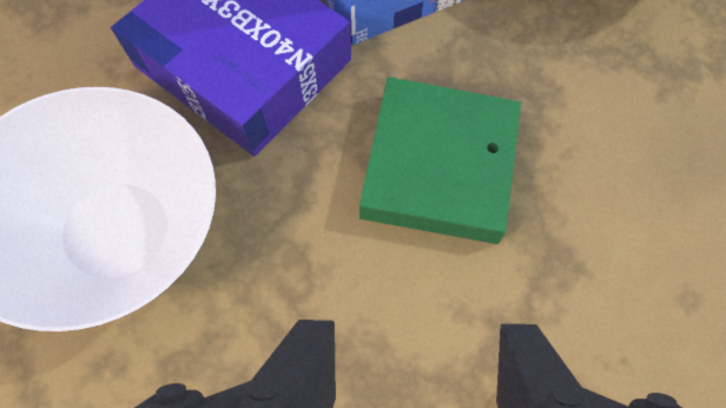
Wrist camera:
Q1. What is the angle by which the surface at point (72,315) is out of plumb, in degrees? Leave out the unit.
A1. 38

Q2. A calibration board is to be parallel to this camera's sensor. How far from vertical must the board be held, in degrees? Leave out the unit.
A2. 67

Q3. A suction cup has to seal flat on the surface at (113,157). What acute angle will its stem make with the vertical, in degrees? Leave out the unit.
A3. 46

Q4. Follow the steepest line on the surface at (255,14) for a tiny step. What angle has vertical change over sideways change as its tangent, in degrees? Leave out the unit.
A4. 0

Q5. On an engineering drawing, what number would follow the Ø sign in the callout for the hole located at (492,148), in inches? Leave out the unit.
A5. 0.3

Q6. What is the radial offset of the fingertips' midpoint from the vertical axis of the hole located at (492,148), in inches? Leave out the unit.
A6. 6.0

